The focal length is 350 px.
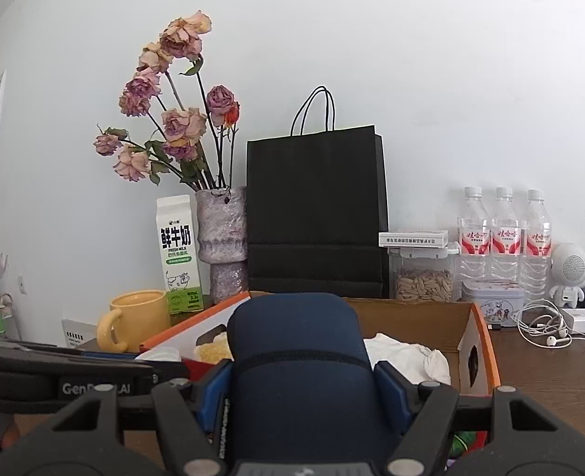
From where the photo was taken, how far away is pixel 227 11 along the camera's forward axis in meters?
0.745

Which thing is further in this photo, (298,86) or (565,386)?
(298,86)

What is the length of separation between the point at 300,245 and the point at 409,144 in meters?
0.286

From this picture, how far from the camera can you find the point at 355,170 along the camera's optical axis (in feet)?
1.842

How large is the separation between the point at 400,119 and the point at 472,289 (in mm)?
348

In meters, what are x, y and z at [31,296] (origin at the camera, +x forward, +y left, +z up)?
(1.239, 1.193, -0.219)

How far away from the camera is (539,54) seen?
500 mm

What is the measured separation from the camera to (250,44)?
73.0cm

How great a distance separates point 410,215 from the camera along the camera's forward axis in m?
0.642

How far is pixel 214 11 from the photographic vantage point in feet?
2.485

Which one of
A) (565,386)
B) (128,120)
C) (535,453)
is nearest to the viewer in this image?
(535,453)

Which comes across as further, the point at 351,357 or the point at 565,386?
the point at 565,386

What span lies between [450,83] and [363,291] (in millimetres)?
439

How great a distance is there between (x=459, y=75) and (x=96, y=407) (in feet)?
2.384

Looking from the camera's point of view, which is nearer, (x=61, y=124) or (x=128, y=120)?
(x=128, y=120)

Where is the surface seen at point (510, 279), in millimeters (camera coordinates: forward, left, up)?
(531, -389, -64)

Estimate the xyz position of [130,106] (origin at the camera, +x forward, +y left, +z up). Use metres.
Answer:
(0.626, 0.332, 0.280)

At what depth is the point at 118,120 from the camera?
908mm

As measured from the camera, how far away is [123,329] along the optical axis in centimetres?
45.7

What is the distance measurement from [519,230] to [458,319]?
265 millimetres

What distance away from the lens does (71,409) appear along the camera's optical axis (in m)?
0.068

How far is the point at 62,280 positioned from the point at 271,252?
0.958 metres

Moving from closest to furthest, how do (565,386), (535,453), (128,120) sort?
(535,453), (565,386), (128,120)
